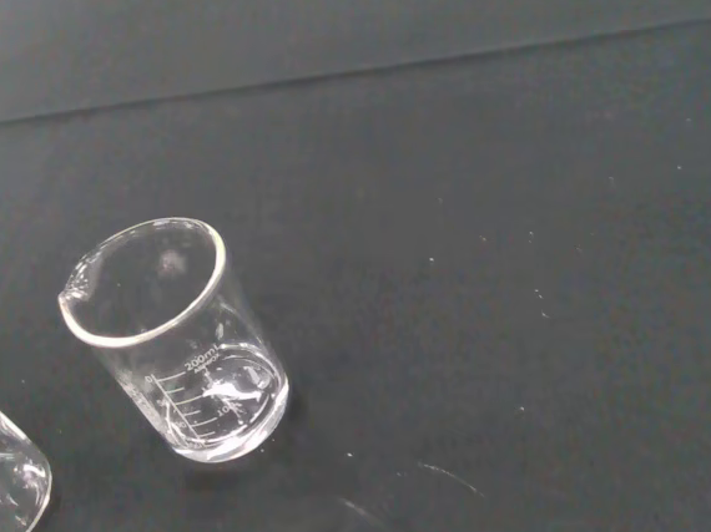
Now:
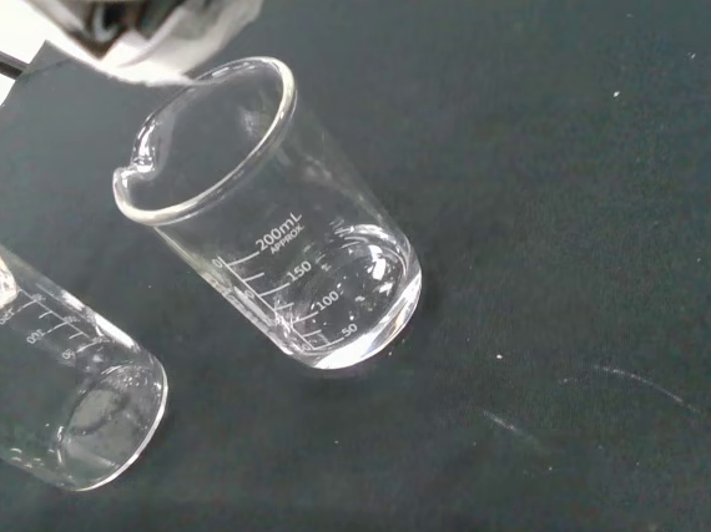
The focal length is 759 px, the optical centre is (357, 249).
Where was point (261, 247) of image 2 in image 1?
[187, 368]
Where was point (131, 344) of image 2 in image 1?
[24, 437]
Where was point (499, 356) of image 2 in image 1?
[349, 455]
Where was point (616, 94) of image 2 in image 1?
[432, 259]
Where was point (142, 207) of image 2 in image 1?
[85, 328]
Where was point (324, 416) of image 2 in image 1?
[206, 503]
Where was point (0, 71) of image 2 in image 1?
out of view
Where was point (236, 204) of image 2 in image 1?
[176, 337]
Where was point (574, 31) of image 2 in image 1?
[401, 205]
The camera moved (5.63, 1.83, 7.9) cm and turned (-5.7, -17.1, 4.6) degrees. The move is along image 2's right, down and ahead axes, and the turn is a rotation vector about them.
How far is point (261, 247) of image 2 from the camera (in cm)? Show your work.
In image 1: (187, 368)
Lens distortion: small
Without the rotation = (187, 368) rotated by (5.7, 17.1, -4.6) degrees = (424, 293)
Disparity in x = 424 - 261 = 163 px
Pixels from centre = 424 - 357 = 67 px
Depth = (focal length * move right - pixels from centre * move ahead) / disparity = (759 * 5.63 - 67 * 7.9) / 163 = (4273.17 - 529.3) / 163 = 3743.87 / 163 = 23.0 cm
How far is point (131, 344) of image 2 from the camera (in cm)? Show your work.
In image 1: (24, 437)
Lens distortion: small
Without the rotation = (24, 437) rotated by (5.7, 17.1, -4.6) degrees = (284, 362)
Disparity in x = 284 - 131 = 153 px
Pixels from centre = 284 - 357 = -73 px
Depth = (focal length * move right - pixels from centre * move ahead) / disparity = (759 * 5.63 - (-73) * 7.9) / 153 = (4273.17 - (-576.7)) / 153 = 4849.87 / 153 = 31.7 cm
